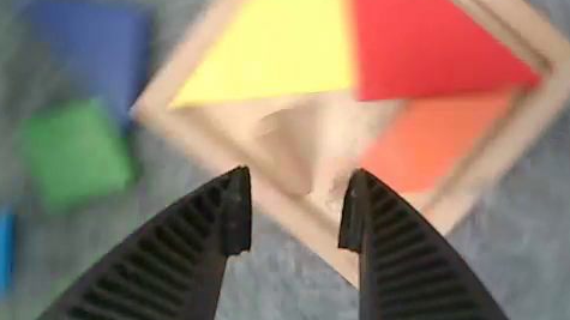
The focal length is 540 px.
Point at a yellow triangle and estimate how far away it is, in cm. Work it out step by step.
Pixel: (281, 34)
Edge pixels: (244, 1), (353, 75)
Span in pixels = sqrt((353 - 244)^2 + (75 - 1)^2) = 132 px
True span: about 4.9 cm
Depth = focal length * true span / span in pixels = 540 * 4.9 / 132 = 20.0 cm
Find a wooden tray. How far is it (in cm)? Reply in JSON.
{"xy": [569, 71], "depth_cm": 19.7}
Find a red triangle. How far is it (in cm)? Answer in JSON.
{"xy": [412, 34], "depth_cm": 19.6}
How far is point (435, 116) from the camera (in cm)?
20.3
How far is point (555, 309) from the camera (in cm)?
22.0
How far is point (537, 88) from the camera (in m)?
0.20
